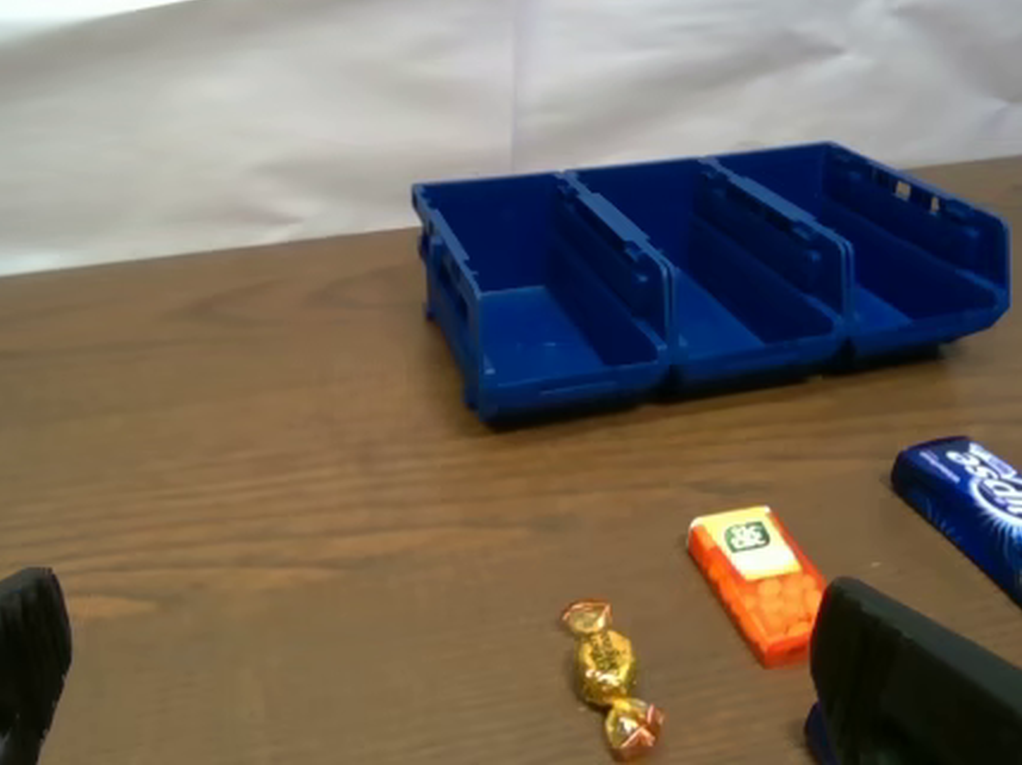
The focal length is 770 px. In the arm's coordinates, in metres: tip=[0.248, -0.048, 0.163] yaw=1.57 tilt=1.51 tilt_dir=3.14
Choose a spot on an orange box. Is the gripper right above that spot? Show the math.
Orange box: pixel (753, 580)
Where the gripper would land: below the picture
Error right in the picture ≈ 0.114 m
Error up in the picture ≈ 0.152 m
Picture right, in the arm's axes = (cos(yaw), sin(yaw)) = (cos(1.57), sin(1.57)) = (0.001, 1.000)
Picture up, in the arm's axes = (-sin(yaw), cos(yaw)) = (-1.000, 0.001)
Move = error right · picture right + error up · picture up = 0.114 · (0.001, 1.000) + 0.152 · (-1.000, 0.001) = (-0.152, 0.114) m
Target = tip + move = (0.248, -0.048) + (-0.152, 0.114) = (0.096, 0.066) m
Distance to move = √((-0.152)² + 0.114²) = 0.190 m
Lined up (within 0.02 m)? 0.190 ≥ 0.02, so no
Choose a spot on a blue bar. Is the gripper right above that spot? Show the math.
Blue bar: pixel (1006, 520)
Where the gripper would land: below the picture
Error right in the picture ≈ 0.214 m
Error up in the picture ≈ 0.171 m
Picture right, in the arm's axes = (cos(yaw), sin(yaw)) = (cos(1.57), sin(1.57)) = (0.001, 1.000)
Picture up, in the arm's axes = (-sin(yaw), cos(yaw)) = (-1.000, 0.001)
Move = error right · picture right + error up · picture up = 0.214 · (0.001, 1.000) + 0.171 · (-1.000, 0.001) = (-0.171, 0.214) m
Target = tip + move = (0.248, -0.048) + (-0.171, 0.214) = (0.077, 0.166) m
Distance to move = √((-0.171)² + 0.214²) = 0.274 m
Lined up (within 0.02 m)? 0.274 ≥ 0.02, so no
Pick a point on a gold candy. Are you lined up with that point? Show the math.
Gold candy: pixel (606, 668)
Where the gripper would land: below the picture
Error right in the picture ≈ 0.053 m
Error up in the picture ≈ 0.113 m
Picture right, in the arm's axes = (cos(yaw), sin(yaw)) = (cos(1.57), sin(1.57)) = (0.001, 1.000)
Picture up, in the arm's axes = (-sin(yaw), cos(yaw)) = (-1.000, 0.001)
Move = error right · picture right + error up · picture up = 0.053 · (0.001, 1.000) + 0.113 · (-1.000, 0.001) = (-0.113, 0.053) m
Target = tip + move = (0.248, -0.048) + (-0.113, 0.053) = (0.135, 0.005) m
Distance to move = √((-0.113)² + 0.053²) = 0.125 m
Lined up (within 0.02 m)? 0.125 ≥ 0.02, so no
